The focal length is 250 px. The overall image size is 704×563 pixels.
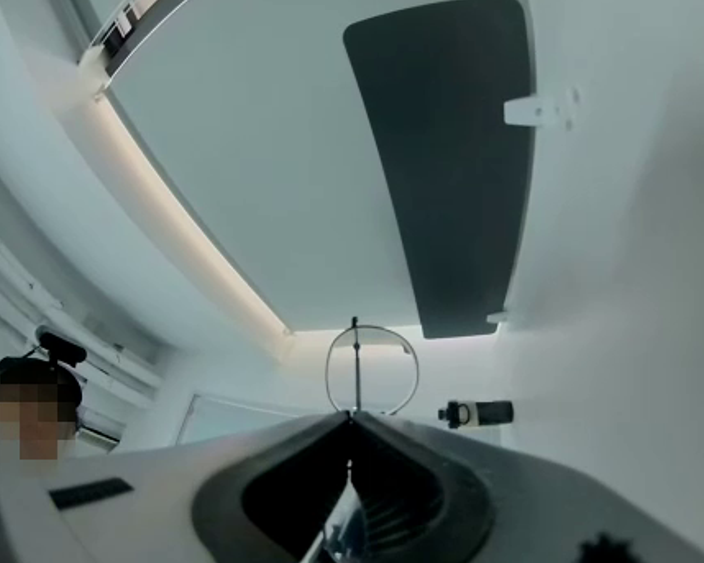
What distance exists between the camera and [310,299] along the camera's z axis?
3.287 feet

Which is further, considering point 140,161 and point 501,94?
point 140,161

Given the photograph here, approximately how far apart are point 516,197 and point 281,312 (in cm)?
101.1

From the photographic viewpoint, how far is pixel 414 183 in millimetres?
393

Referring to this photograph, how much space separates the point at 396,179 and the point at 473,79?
0.19m

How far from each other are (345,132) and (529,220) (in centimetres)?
42.2

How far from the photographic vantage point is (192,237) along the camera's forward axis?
2.607 ft

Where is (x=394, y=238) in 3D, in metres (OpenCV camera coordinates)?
(0.122, -0.123, 0.700)

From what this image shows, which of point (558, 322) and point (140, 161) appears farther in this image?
point (140, 161)

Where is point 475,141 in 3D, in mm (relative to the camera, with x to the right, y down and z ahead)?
(184, -211, 323)

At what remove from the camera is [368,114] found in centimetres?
31.7

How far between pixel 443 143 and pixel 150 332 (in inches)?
73.86

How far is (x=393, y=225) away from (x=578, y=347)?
0.51 metres

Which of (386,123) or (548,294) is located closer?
(386,123)

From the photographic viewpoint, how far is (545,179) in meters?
0.32

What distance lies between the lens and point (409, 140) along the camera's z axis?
339 mm

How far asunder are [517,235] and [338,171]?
0.42 meters

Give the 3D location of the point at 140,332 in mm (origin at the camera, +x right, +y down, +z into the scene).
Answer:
(-1510, 354, 1437)

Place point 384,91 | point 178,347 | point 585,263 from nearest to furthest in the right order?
point 585,263 < point 384,91 < point 178,347

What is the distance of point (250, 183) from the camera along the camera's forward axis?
62.4 cm

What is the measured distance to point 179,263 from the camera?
29.33 inches

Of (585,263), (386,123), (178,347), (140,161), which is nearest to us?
(585,263)

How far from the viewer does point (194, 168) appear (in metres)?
0.60
